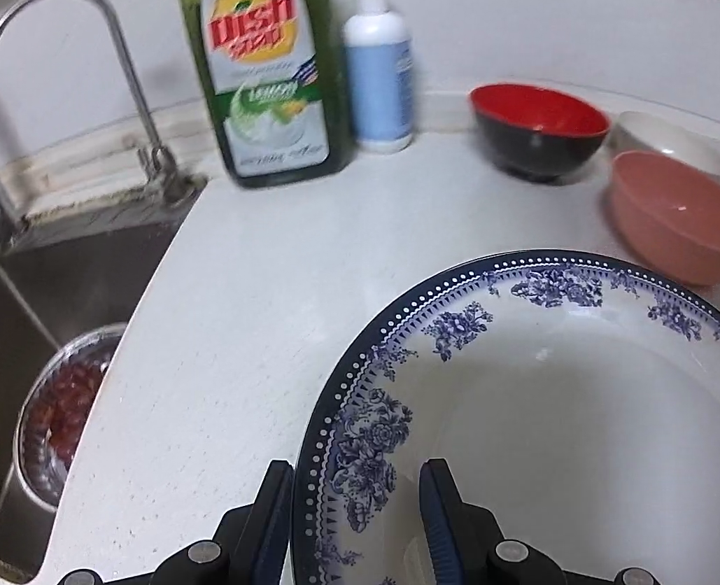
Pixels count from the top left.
Operator: Estimate the real-world distance between the white pump bottle near (377, 69) and the green dish soap bottle near (262, 54).
Robot: Around 98 millimetres.
Operator: How far away does the spot at (417, 144) sit from the point where this was shot?
Robot: I'd say 399 millimetres.
Operator: How far back from the lens is the big blue-and-white flowered plate near (565, 446)?
Robot: 138 millimetres.
